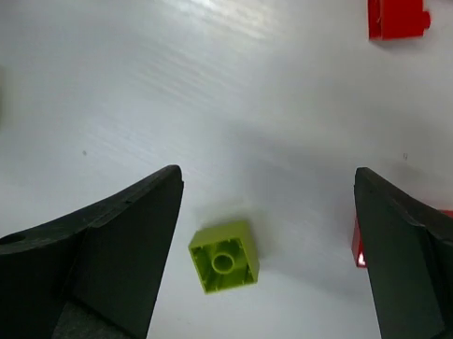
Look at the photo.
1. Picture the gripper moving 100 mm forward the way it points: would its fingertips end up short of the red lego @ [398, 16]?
No
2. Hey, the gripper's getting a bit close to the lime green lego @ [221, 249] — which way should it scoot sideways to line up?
Left
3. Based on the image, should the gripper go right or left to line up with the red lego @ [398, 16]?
Right
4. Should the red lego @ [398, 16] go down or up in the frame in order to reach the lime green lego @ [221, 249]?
Down
